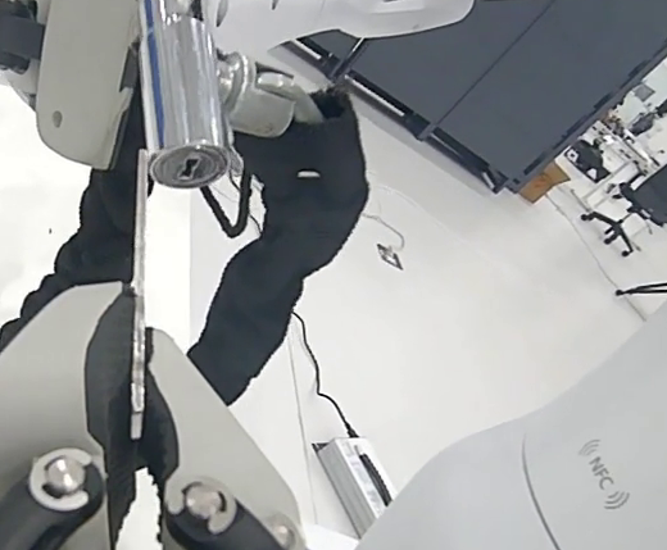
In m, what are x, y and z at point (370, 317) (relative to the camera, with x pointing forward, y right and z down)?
(2.368, 0.128, 0.155)

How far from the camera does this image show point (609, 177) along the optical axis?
6.409 metres

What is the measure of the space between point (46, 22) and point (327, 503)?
140.4 cm

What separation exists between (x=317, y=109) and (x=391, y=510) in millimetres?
363

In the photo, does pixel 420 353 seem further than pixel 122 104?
Yes

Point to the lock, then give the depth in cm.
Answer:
(181, 76), 13.6 cm

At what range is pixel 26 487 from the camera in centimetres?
7.8

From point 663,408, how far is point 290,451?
123.8 centimetres

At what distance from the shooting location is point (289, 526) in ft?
0.289

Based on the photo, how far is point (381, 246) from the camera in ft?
9.603

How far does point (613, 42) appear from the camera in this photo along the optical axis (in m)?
4.438

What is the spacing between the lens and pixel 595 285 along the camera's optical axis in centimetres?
500.1

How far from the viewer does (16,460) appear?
8.8 centimetres

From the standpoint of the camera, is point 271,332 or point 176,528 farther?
point 271,332

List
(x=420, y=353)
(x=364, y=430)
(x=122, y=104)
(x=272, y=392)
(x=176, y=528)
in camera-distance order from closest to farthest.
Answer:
(x=176, y=528), (x=122, y=104), (x=272, y=392), (x=364, y=430), (x=420, y=353)

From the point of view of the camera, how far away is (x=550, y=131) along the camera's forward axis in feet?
15.702

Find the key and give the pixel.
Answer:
(140, 251)

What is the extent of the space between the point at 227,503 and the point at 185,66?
0.096 m

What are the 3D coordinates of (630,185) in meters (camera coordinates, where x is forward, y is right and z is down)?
(6.276, 2.480, -0.747)
